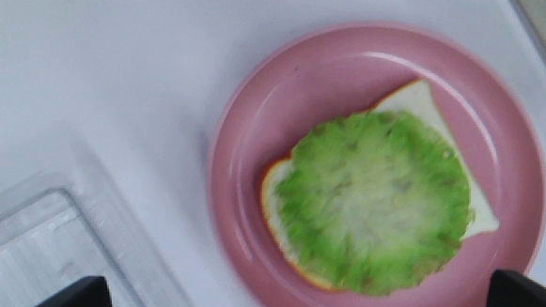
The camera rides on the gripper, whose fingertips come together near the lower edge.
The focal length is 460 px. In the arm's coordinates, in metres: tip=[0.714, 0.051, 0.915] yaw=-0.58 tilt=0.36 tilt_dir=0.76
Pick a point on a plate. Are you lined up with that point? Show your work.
Plate: at (331, 73)
Where the gripper would land: (269, 232)
Offset right in the picture ≈ 0.037 m
Offset up in the picture ≈ 0.100 m
Picture right, in the arm's axes = (cos(yaw), sin(yaw)) = (cos(-0.58), sin(-0.58)) = (0.836, -0.548)
Picture up, in the arm's axes = (-sin(yaw), cos(yaw)) = (0.548, 0.836)
Move = offset right × picture right + offset up × picture up = 0.037 × (0.836, -0.548) + 0.100 × (0.548, 0.836) = (0.086, 0.063) m
Target = tip + move = (0.714, 0.051) + (0.086, 0.063) = (0.800, 0.114) m
Distance to move = √(0.086² + 0.063²) = 0.107 m
Lined up (within 0.02 m)? 0.107 ≥ 0.02, so no
